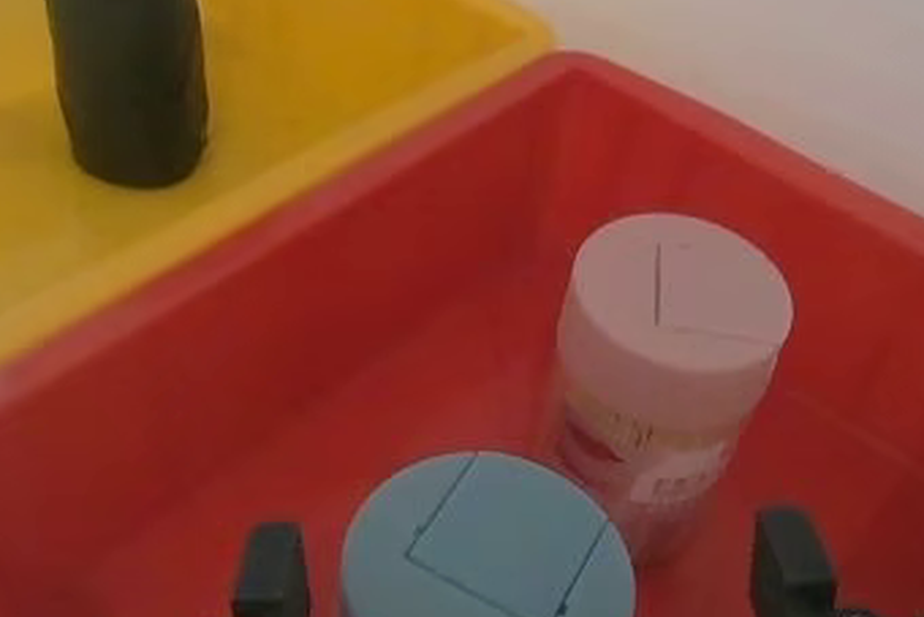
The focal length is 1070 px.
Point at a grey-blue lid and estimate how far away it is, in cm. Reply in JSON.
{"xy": [487, 577], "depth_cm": 17.8}
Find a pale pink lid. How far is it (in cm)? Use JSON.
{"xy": [675, 324], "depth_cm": 23.6}
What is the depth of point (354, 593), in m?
0.17
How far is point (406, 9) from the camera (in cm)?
38.4
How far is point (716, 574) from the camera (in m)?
0.29
